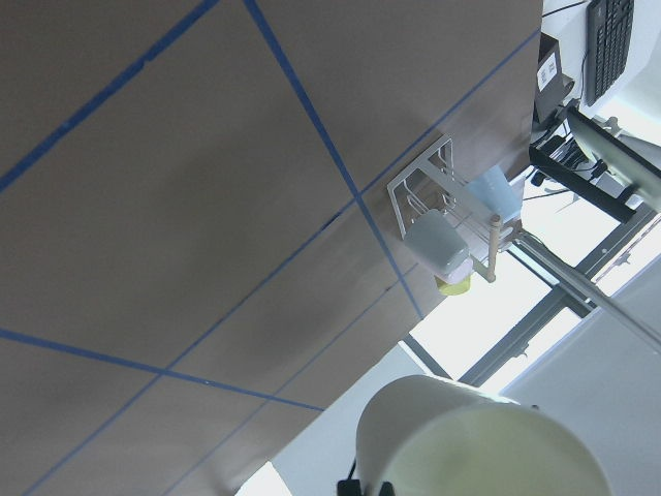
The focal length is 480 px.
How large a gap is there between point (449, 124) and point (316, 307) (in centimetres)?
40.2

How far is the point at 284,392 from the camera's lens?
1092mm

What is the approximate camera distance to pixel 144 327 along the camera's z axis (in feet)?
2.027

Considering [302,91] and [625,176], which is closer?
[302,91]

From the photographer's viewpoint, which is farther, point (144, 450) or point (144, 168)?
point (144, 450)

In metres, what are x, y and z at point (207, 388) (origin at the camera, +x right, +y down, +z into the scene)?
(-0.217, 0.240, 0.841)

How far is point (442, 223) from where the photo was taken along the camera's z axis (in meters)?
0.737

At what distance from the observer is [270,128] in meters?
0.529

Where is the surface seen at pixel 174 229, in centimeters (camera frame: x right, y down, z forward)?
(-17.6, -2.3, 53.7)

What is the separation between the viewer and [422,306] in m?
1.337

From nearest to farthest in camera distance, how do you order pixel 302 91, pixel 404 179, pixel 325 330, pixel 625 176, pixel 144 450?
pixel 302 91 < pixel 404 179 < pixel 144 450 < pixel 325 330 < pixel 625 176

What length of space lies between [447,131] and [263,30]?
0.426 m

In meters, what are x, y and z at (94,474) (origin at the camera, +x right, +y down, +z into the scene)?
(-0.392, 0.371, 0.793)

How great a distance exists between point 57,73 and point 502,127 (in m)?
0.772

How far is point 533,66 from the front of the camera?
2.716 feet

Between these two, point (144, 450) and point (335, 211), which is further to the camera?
point (144, 450)

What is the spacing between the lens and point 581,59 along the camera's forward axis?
1.180 meters

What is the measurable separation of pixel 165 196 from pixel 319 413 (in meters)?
1.034

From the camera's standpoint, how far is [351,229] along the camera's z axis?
797mm

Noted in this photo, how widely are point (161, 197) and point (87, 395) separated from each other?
0.320 meters

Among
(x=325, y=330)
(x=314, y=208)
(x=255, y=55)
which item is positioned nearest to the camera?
(x=255, y=55)

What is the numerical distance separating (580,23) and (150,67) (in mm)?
1025

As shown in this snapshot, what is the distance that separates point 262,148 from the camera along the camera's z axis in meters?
0.542
